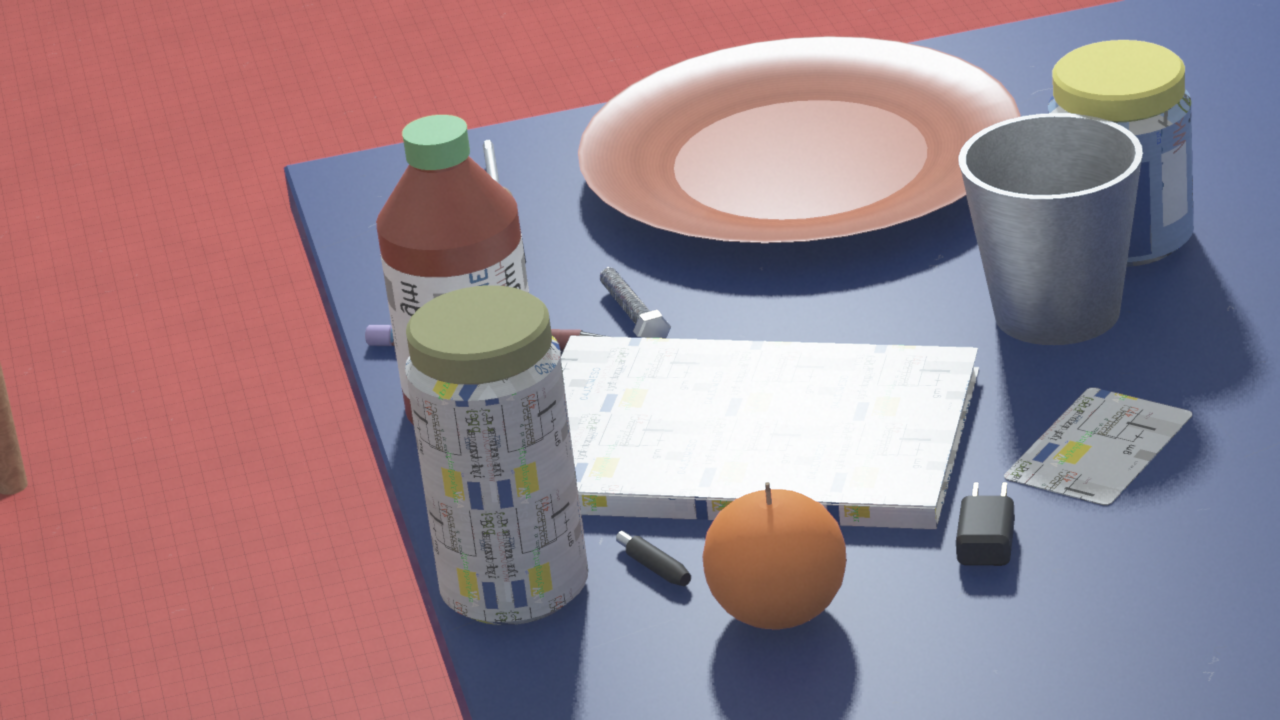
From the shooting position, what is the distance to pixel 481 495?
1465 mm

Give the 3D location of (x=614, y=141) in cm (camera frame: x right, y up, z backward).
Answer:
(-1.4, 11.7, -186.2)

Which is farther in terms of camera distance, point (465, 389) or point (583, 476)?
point (583, 476)

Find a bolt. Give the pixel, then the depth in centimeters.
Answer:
(634, 307), 171.0 centimeters

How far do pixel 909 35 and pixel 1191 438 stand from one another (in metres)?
2.289

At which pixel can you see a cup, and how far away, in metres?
(1053, 239), 1.622 metres

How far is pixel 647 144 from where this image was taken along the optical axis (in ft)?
6.119

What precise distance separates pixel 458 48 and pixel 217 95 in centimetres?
27.7

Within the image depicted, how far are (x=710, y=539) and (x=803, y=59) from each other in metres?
0.520

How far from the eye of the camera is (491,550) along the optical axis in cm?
147.9

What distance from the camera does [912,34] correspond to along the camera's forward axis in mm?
3835

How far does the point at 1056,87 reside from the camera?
5.555 ft

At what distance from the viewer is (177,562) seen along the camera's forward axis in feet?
10.051

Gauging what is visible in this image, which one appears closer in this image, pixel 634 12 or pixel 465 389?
pixel 465 389

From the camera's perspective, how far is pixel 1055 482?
155.8 centimetres

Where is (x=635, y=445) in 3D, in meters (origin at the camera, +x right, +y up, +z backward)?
(-0.002, -0.040, -1.600)

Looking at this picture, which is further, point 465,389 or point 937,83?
point 937,83

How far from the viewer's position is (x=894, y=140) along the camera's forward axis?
1.853 m

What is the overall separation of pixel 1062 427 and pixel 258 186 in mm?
2173
